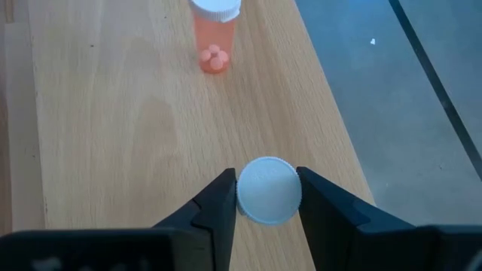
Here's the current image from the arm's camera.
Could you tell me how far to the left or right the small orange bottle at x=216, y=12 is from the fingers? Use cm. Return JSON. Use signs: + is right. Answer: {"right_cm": -2.5}
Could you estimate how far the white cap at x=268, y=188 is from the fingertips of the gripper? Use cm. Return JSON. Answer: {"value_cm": 1.4}
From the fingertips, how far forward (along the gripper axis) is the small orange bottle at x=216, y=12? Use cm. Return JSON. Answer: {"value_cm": 3.6}
